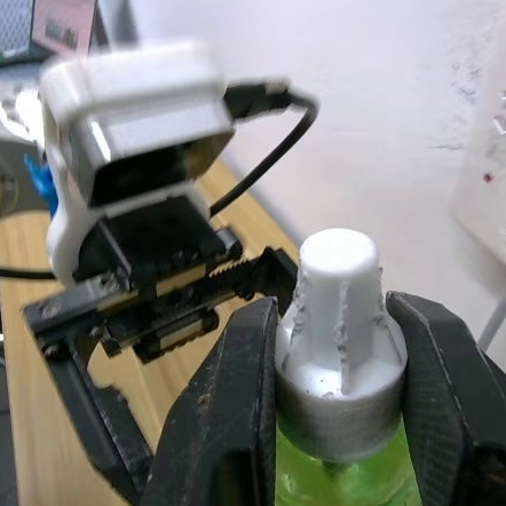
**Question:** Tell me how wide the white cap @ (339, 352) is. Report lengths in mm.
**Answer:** 24

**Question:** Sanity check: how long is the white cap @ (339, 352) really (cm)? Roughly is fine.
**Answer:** 4

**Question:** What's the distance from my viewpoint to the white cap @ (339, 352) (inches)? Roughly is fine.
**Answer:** 3

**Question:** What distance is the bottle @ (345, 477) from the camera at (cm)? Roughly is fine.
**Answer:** 9

